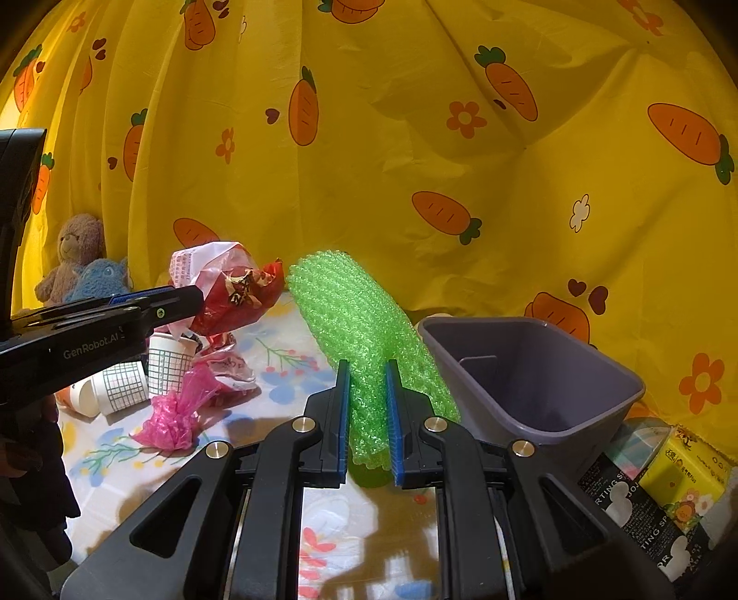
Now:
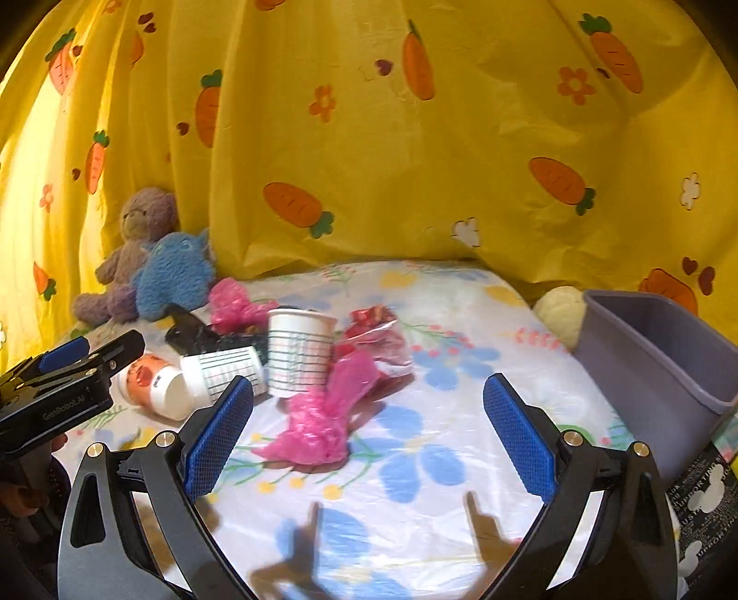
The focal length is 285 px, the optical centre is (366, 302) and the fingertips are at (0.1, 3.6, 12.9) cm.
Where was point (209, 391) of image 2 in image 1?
[107, 393]
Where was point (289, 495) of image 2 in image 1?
[151, 471]
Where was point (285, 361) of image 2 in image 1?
[156, 372]
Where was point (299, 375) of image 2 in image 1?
[165, 383]
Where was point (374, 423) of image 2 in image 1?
[219, 425]
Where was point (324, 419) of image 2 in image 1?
[173, 415]
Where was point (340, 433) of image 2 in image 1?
[185, 427]
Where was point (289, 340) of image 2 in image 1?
[159, 356]
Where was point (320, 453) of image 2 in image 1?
[169, 439]
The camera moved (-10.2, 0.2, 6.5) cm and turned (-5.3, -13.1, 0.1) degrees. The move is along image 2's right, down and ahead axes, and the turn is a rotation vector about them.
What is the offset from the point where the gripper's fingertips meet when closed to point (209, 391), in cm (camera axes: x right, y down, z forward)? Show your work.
Match in image 1: (107, 393)
Lens distortion: too large to triangulate
Depth: about 22.2 cm
Right of the camera: about -14.4 cm
Down from the camera: about 8.1 cm
From the fingertips = (right, down, depth) - fingertips = (-14.4, 8.1, 22.2) - (0.1, 3.6, 12.9) = (-14.5, 4.5, 9.3) cm
Would the fingertips close on that exact spot? no
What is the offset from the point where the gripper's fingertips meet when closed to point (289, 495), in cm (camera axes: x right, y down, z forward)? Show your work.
Match in image 1: (151, 471)
Lens distortion: too large to triangulate
Depth: about 17.0 cm
Right of the camera: about -5.7 cm
Down from the camera: about 14.3 cm
From the fingertips = (right, down, depth) - fingertips = (-5.7, 14.3, 17.0) - (0.1, 3.6, 12.9) = (-5.8, 10.7, 4.1) cm
Would the fingertips close on that exact spot? no
